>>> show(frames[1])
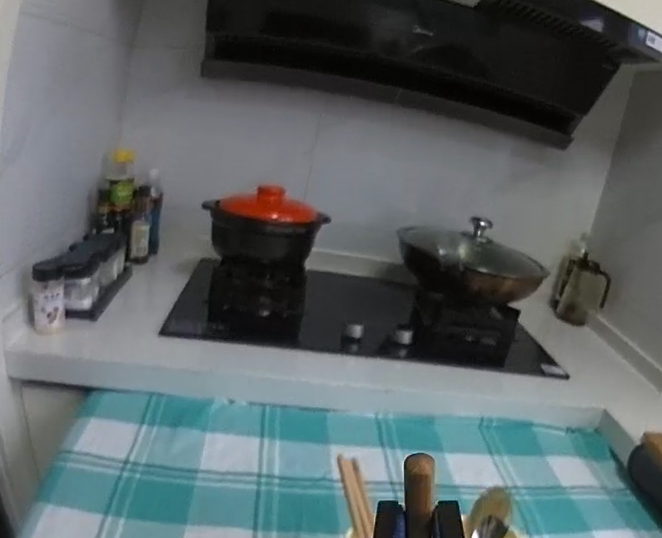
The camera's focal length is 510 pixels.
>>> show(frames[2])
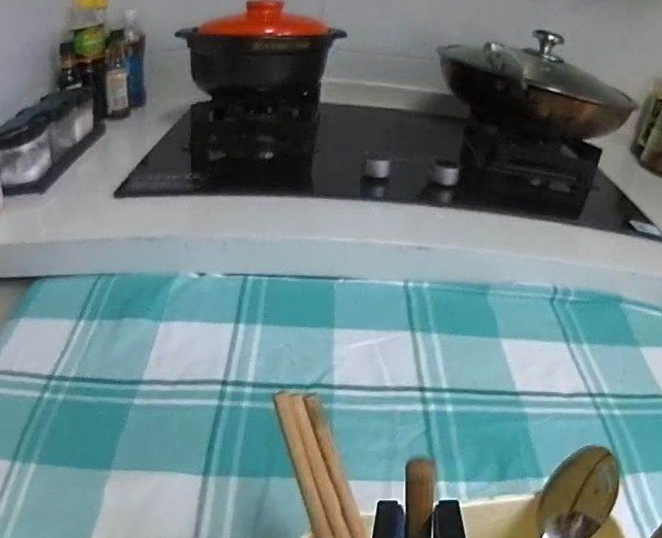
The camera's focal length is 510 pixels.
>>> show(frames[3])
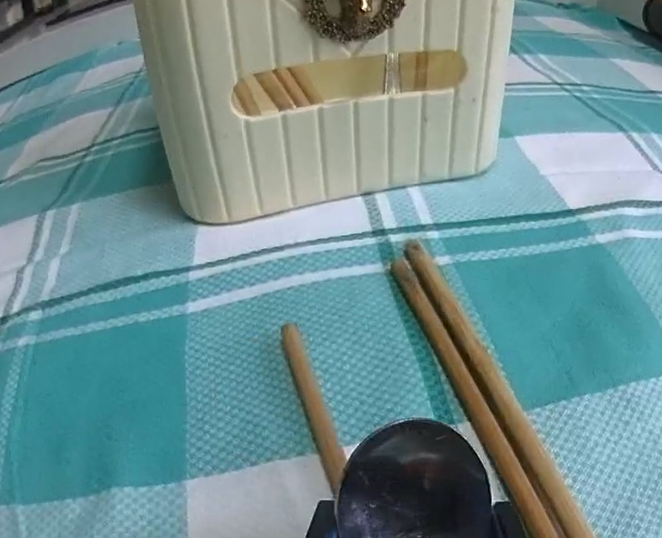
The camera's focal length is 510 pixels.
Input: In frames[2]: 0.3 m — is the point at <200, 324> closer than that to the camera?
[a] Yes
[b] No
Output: [b]
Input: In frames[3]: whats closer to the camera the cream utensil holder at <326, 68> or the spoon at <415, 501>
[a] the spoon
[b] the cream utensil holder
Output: [a]
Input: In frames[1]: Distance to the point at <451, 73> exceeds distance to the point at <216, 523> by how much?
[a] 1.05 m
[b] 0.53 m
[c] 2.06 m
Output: [b]
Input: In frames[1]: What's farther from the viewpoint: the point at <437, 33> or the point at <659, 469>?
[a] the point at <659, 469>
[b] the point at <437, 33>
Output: [b]
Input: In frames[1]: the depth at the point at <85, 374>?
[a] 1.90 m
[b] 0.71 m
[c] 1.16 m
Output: [b]
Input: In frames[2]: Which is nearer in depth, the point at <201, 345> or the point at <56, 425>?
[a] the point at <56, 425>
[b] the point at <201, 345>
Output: [a]
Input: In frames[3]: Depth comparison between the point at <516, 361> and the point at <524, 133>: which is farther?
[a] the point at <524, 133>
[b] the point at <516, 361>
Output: [a]
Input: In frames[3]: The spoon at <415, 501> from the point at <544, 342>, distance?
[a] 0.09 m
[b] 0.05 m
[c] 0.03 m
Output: [a]
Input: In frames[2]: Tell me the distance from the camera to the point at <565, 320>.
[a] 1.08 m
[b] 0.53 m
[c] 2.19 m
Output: [b]
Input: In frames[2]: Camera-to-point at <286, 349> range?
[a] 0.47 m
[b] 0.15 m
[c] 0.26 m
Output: [a]
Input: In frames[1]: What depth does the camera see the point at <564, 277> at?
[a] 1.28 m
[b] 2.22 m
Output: [a]
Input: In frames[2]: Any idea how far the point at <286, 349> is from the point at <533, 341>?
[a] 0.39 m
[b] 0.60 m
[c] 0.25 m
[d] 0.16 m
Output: [c]
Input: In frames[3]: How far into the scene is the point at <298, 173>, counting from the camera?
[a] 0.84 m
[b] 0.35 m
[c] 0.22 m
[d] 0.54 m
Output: [c]
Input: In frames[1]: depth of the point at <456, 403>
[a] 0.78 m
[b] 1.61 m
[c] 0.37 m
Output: [a]
